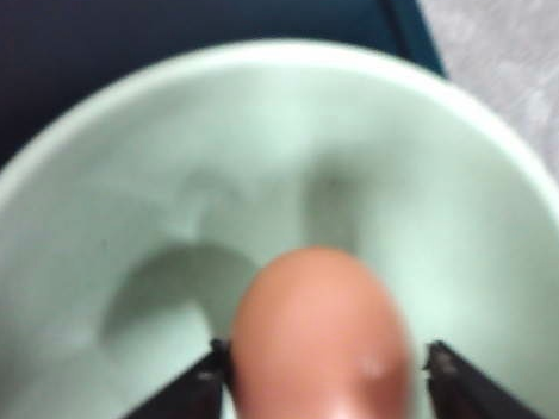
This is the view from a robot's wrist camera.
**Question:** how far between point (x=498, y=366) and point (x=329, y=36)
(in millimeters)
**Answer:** 105 millimetres

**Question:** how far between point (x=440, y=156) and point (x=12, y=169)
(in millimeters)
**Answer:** 82 millimetres

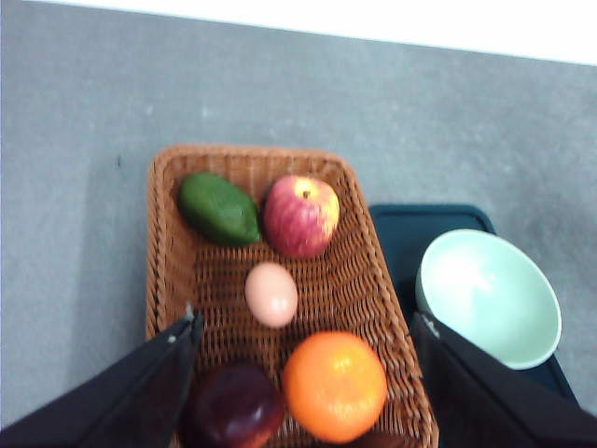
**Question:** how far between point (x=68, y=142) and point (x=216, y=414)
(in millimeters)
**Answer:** 331 millimetres

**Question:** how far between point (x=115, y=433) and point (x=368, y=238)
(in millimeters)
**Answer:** 324 millimetres

